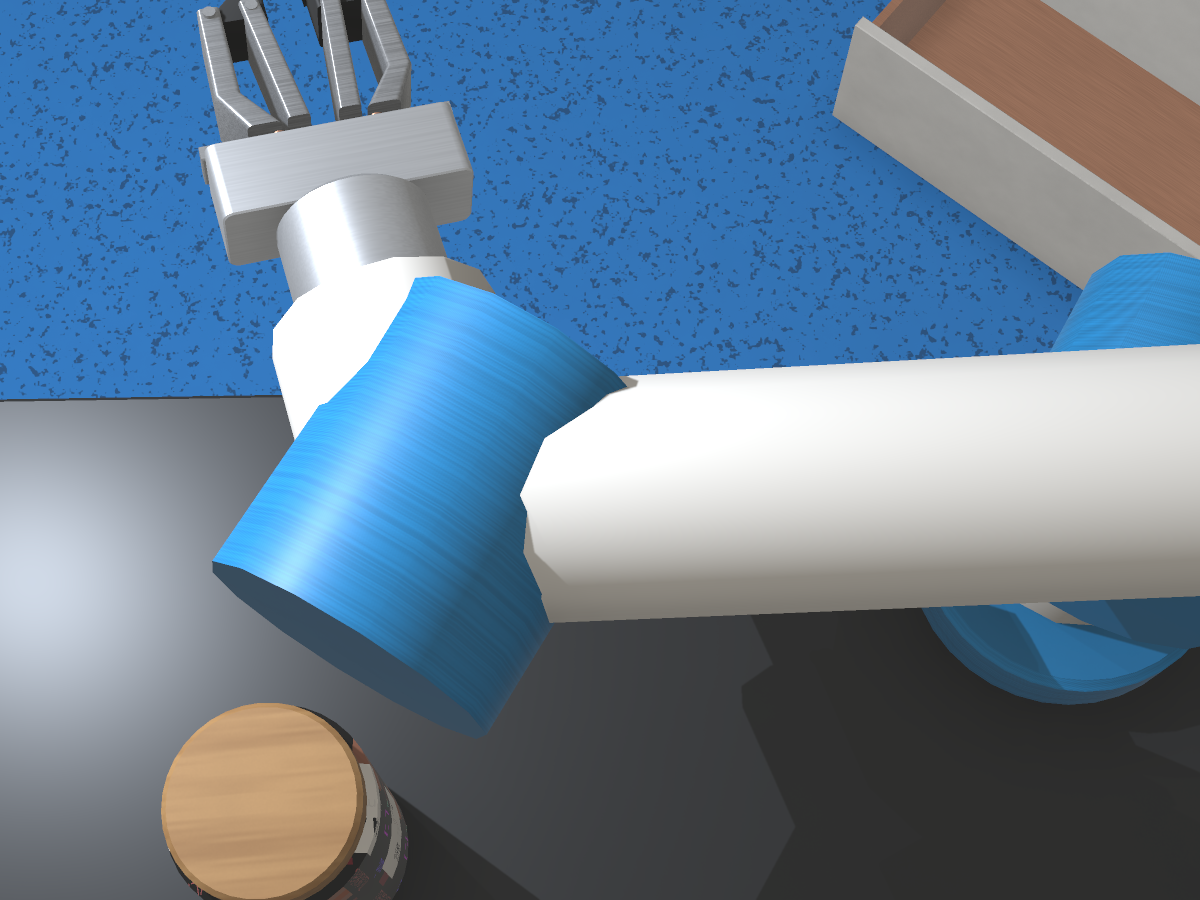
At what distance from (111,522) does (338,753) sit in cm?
22.8

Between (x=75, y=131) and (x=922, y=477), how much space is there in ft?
4.532

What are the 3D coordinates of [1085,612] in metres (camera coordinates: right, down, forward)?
(0.183, 0.061, 0.670)

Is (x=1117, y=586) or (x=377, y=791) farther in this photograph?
(x=377, y=791)

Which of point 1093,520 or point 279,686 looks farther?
point 279,686

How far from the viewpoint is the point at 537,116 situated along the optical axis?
5.642 feet

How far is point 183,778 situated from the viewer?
61.4 centimetres

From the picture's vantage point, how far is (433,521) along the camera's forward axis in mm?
506

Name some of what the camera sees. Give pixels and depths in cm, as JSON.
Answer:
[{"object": "jar", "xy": [281, 811], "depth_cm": 61.0}]

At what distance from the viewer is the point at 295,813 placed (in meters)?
0.610

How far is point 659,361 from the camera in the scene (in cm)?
163.5

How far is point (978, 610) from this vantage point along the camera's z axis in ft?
2.444

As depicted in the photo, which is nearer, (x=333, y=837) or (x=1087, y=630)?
(x=333, y=837)

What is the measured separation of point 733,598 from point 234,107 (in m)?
0.245

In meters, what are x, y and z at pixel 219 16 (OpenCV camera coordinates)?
(-0.134, -0.153, 0.628)

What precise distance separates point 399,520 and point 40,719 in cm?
32.9

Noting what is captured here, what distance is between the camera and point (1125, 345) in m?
0.622

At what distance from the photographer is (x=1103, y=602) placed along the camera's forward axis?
65.2 centimetres
